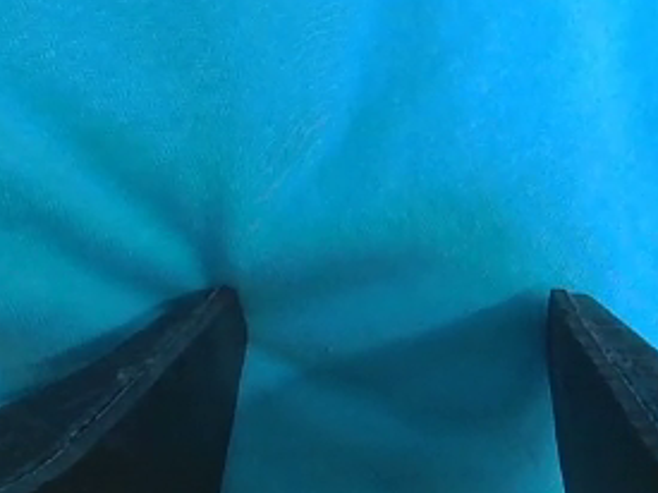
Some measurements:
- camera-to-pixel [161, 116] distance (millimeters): 145
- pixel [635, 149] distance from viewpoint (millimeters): 167
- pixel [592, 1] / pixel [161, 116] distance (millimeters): 79
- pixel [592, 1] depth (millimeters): 164
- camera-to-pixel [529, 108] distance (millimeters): 160
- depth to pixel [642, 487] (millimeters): 89
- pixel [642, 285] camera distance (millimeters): 167
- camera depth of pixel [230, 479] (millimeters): 152
